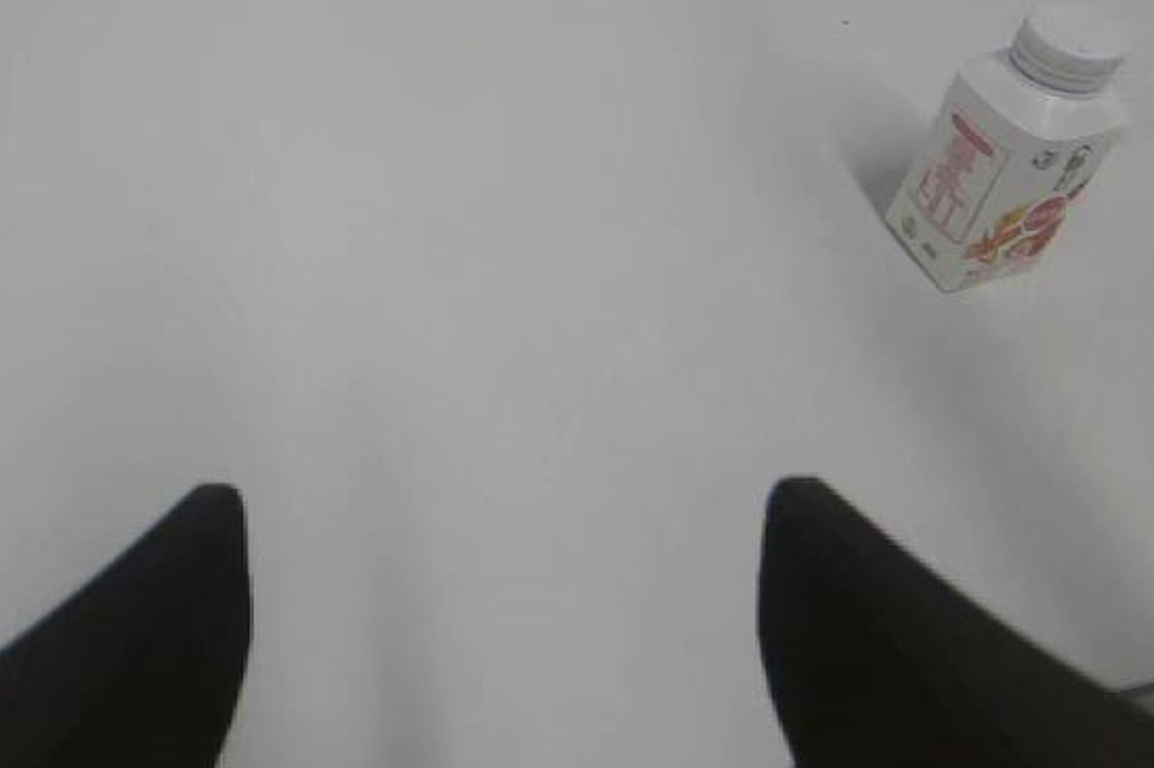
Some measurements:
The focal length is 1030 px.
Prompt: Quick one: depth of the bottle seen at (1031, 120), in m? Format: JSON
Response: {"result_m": 0.42}

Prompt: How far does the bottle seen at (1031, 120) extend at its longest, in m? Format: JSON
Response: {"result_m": 0.13}

